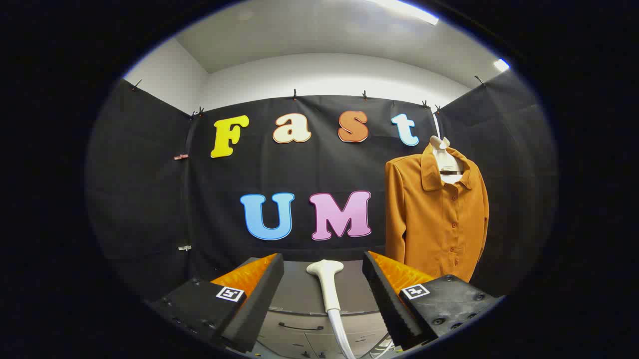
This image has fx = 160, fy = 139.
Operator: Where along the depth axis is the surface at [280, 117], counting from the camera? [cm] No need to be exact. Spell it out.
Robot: ninety-four centimetres
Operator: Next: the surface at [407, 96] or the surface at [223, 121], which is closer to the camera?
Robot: the surface at [223, 121]
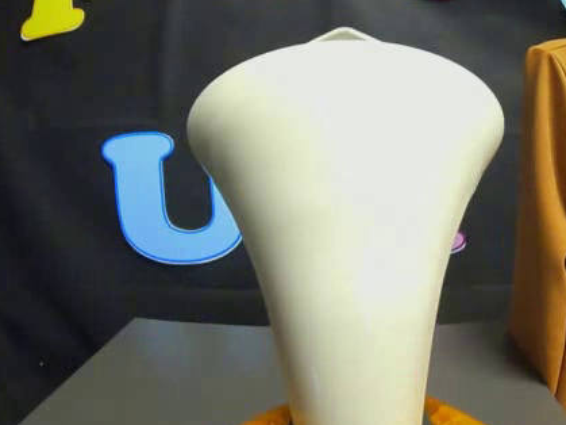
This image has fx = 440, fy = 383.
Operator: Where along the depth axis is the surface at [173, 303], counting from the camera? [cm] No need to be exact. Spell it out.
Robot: ninety-six centimetres
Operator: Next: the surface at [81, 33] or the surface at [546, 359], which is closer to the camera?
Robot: the surface at [546, 359]
